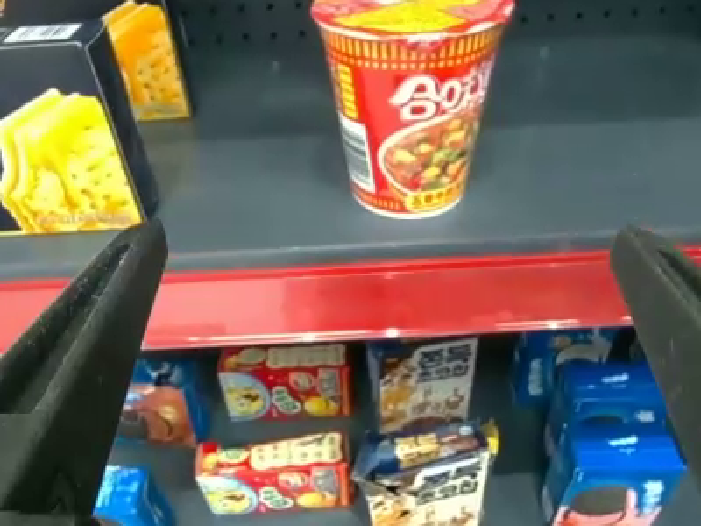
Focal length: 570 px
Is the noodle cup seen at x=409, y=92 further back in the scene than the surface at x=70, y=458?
Yes.
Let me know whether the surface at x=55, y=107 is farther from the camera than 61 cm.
No.
